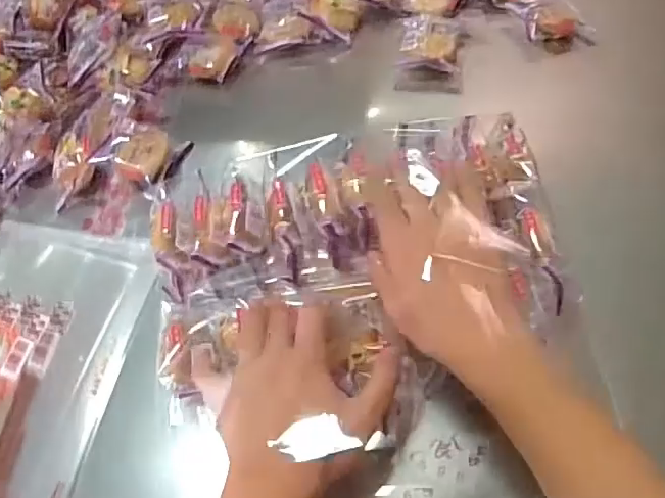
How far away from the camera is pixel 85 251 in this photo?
609 millimetres

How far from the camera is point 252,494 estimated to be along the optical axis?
34.6cm

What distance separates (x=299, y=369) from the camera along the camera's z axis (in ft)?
1.362

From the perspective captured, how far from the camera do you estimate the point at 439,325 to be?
1.285 ft

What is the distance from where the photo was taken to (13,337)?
0.567 meters

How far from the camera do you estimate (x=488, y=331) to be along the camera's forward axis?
0.374 metres

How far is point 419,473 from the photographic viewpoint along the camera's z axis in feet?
1.480

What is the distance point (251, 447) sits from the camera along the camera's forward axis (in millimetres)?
366
